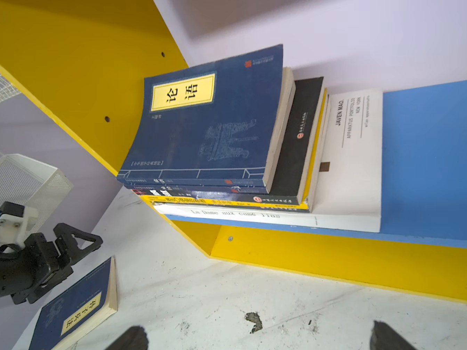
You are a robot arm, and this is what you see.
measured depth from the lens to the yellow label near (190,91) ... 26cm
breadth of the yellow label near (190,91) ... 3cm
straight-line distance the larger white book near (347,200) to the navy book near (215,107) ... 16cm
